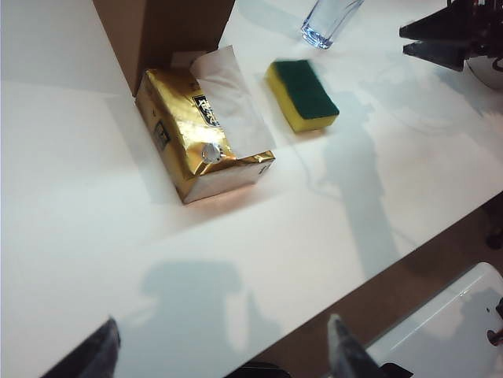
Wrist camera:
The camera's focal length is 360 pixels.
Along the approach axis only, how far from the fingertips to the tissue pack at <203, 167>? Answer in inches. 9.7 in
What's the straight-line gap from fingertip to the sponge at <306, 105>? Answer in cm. 43.2 cm
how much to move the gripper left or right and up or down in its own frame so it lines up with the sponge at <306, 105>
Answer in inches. right: 2.8 in, then down: 2.3 in
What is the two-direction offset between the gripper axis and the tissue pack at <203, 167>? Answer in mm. left: 46 mm, then down: 68 mm
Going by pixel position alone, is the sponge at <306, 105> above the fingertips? yes
